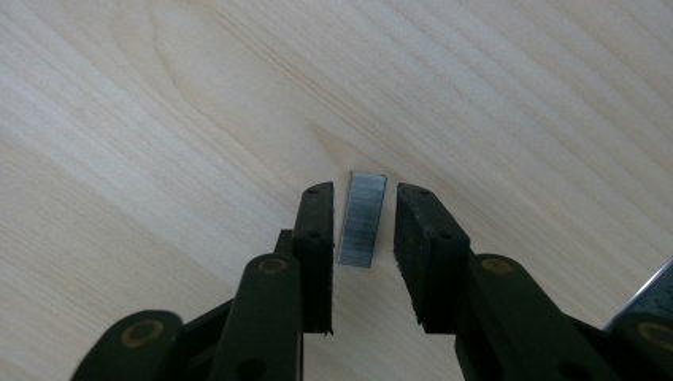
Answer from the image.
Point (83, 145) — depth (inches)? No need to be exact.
5

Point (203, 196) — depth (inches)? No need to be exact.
5

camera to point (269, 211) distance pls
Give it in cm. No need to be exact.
13

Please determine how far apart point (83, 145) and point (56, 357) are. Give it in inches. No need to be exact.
4

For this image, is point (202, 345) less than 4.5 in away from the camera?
Yep.

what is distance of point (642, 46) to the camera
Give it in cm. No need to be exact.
12

